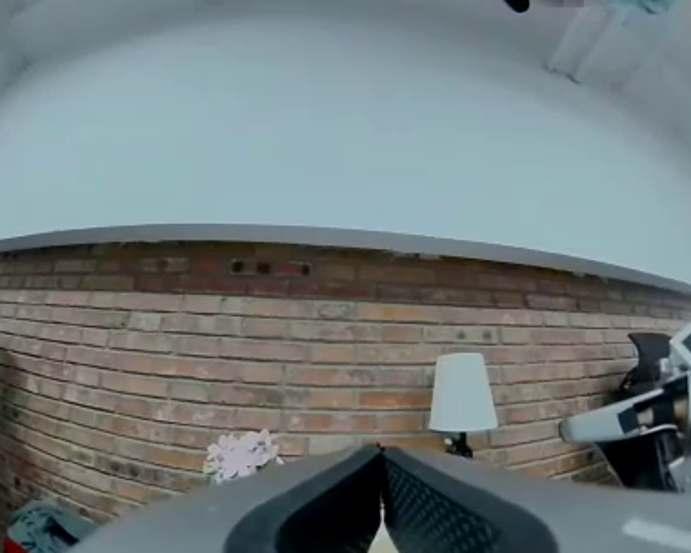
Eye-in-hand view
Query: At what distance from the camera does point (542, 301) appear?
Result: 0.78 metres.
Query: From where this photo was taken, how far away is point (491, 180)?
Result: 0.78 metres.
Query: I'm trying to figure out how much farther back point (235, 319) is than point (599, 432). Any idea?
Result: 0.56 metres.
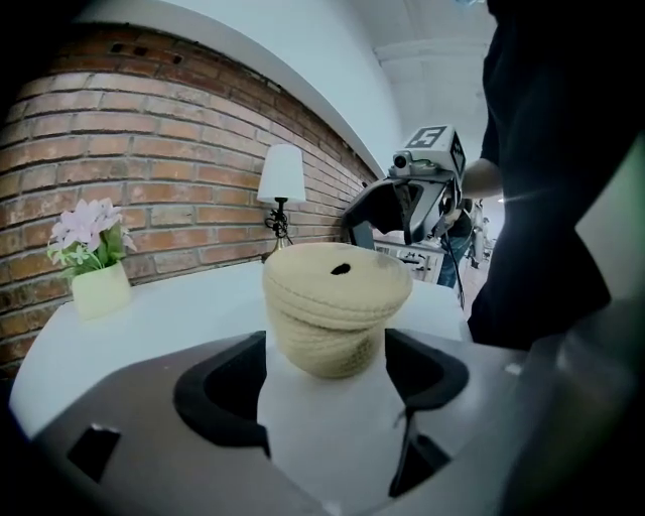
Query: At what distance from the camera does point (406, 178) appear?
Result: 0.19 metres.
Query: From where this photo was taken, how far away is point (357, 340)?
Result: 0.11 metres.
